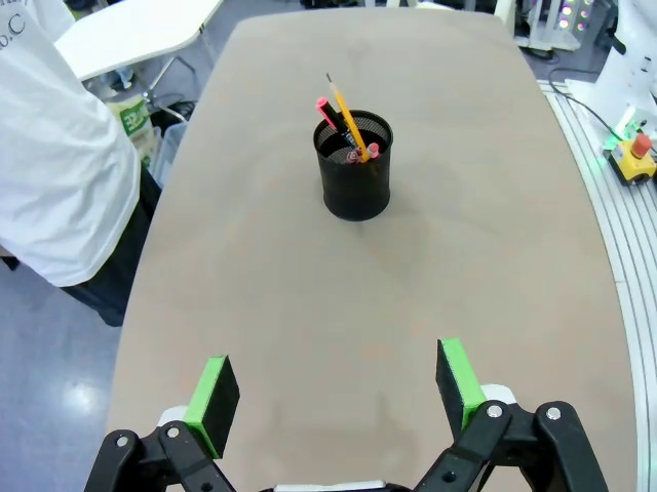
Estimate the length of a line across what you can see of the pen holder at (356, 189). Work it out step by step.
Physical span ≈ 7.2 cm
Edge pixels: (321, 172), (389, 159)
Apparent span = √((389 − 321)² + (172 − 159)²) = 69 px
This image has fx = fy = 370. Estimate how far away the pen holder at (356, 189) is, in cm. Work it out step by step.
Depth = focal length × physical span ÷ apparent span = 370 × 7.2 ÷ 69 = 38.6 cm
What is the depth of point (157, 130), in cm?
181.1
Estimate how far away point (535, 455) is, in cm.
8.4
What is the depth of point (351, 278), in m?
0.407
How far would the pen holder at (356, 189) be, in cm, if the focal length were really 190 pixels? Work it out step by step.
Depth = focal length × physical span ÷ apparent span = 190 × 7.2 ÷ 69 = 19.8 cm
